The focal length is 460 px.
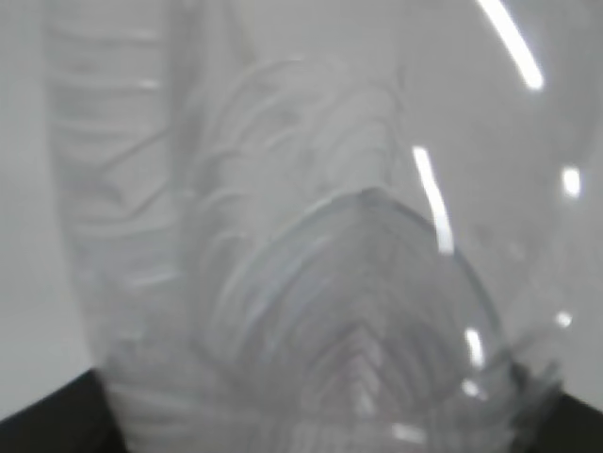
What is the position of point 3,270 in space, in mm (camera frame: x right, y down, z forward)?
(-225, 45, 349)

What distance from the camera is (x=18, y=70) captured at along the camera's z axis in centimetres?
33.1

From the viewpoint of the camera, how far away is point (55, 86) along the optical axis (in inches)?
14.15

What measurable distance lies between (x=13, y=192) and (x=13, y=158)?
1.02 inches

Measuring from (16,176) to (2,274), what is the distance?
7.4 cm

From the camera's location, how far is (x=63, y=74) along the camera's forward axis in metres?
0.362

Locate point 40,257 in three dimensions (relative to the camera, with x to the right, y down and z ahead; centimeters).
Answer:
(-21.3, 3.9, 37.7)

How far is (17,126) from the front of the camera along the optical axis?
338 millimetres

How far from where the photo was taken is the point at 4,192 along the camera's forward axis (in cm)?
33.8

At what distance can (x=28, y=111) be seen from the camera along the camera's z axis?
0.345 meters

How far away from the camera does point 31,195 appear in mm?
360

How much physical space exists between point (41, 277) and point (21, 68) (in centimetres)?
16.5

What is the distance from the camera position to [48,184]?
0.372 meters

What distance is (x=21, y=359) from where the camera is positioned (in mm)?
377

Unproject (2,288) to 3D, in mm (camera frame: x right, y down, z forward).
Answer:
(-227, 59, 351)
